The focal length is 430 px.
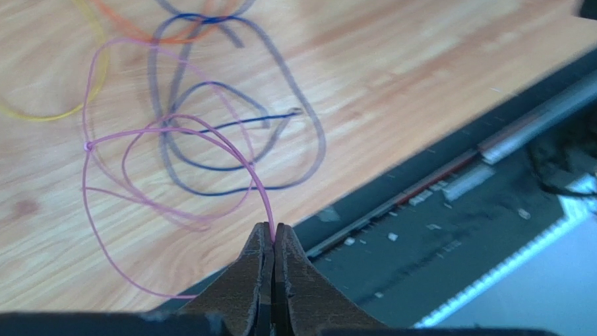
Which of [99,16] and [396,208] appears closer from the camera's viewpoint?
[99,16]

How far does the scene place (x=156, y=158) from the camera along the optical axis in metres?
0.313

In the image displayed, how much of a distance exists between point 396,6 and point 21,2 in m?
0.279

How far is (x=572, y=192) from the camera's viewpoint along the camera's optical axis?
460 millimetres

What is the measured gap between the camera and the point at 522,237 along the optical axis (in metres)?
0.447

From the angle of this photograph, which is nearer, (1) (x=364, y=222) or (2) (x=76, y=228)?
(2) (x=76, y=228)

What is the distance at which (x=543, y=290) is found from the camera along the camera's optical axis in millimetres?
474

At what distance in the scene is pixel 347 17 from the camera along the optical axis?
0.351m

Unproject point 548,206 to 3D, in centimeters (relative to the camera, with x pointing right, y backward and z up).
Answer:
(25.8, -45.4, -4.1)

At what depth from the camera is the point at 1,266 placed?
286mm

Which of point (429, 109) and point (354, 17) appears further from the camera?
point (429, 109)

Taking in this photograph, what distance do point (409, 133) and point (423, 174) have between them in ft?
0.153

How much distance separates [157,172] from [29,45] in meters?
0.118

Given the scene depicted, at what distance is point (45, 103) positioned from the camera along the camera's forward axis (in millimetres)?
281

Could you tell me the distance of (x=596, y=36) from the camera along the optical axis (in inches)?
17.72

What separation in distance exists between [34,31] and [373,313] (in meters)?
0.354

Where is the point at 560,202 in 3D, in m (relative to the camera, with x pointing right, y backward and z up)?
(0.273, -0.458, -0.037)

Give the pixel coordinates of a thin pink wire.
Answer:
(89, 146)
